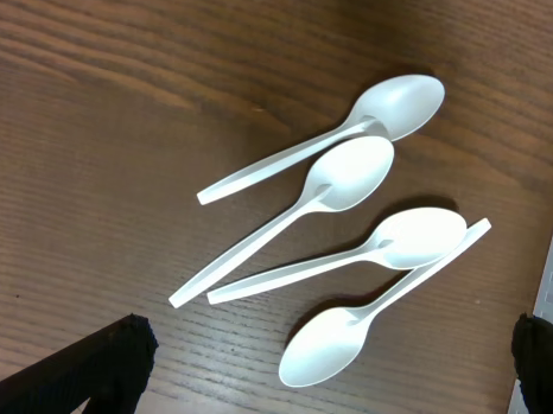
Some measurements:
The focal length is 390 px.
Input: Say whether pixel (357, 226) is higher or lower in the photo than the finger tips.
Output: Higher
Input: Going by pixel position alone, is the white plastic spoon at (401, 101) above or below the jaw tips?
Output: Above
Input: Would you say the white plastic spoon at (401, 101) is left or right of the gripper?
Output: Right
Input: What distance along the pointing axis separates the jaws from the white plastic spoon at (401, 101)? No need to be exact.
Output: 0.18m
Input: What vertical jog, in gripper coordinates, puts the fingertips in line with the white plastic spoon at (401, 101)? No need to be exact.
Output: 0.02m up
